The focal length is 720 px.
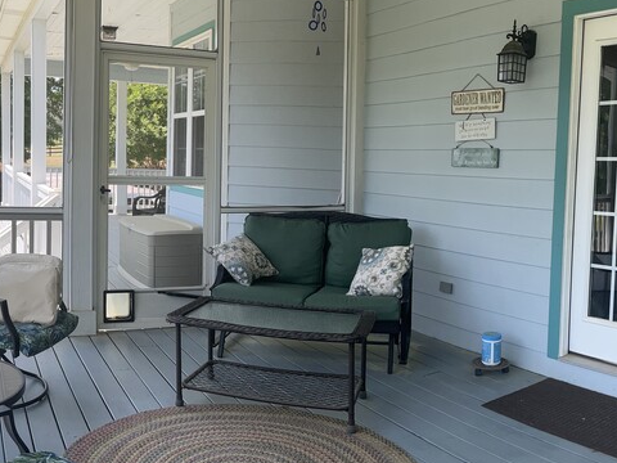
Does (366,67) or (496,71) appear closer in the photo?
(496,71)

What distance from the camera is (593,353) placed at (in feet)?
14.0

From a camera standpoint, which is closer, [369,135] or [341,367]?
[341,367]

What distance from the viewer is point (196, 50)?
5387 mm

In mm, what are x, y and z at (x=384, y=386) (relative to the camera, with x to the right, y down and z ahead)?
(442, 900, 4144)

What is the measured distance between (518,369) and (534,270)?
63 cm

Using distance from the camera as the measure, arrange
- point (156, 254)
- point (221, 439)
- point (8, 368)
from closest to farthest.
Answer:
point (8, 368) < point (221, 439) < point (156, 254)

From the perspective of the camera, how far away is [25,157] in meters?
4.98

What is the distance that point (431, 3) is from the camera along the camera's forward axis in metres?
5.25

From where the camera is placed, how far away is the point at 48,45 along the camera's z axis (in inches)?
201

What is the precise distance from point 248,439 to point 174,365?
1280mm

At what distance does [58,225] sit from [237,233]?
1356 millimetres

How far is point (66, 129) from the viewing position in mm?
4933

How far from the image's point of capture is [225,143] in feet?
18.1

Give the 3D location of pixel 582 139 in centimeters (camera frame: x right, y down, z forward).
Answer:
(159, -53, 428)

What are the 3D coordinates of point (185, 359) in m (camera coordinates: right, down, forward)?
(-0.79, 0.83, 4.55)

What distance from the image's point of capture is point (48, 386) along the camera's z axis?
153 inches

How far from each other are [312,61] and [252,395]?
9.93 ft

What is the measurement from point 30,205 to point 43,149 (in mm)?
407

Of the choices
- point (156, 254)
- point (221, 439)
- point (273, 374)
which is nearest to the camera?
point (221, 439)

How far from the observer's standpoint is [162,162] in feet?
17.5

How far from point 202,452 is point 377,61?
3716mm
